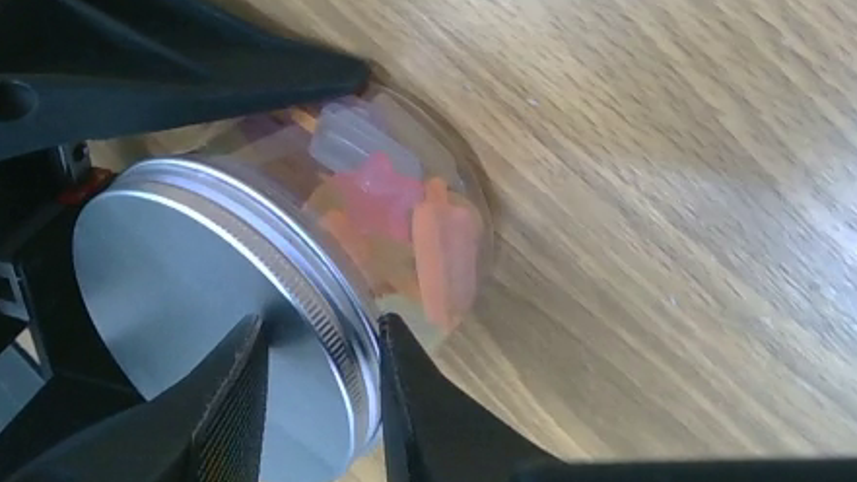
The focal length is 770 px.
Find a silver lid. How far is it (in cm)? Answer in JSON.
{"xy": [183, 251], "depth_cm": 15.3}
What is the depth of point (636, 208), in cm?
17.1
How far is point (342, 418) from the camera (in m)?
0.152
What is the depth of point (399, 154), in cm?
17.8
